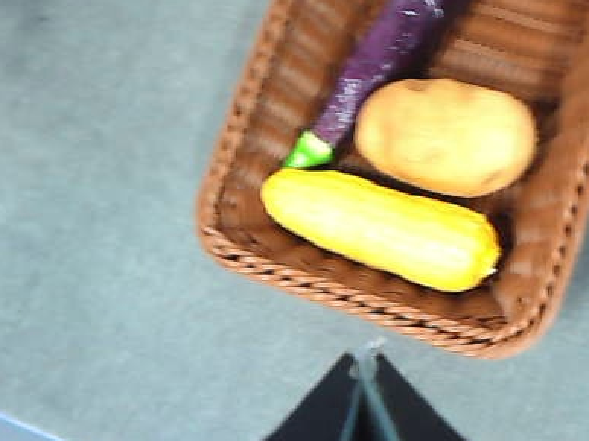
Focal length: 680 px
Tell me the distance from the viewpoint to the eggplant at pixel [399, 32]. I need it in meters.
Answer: Approximately 0.369 meters.
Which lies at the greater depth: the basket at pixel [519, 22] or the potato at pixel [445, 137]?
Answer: The basket, it's more distant.
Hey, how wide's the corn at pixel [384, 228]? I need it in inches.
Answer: About 1.7 inches across.
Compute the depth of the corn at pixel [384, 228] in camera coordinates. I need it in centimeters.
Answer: 35.3 centimeters or so.
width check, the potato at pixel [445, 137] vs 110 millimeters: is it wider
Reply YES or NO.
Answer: NO
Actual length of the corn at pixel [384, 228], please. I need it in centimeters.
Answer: Roughly 13.2 centimeters at its longest.
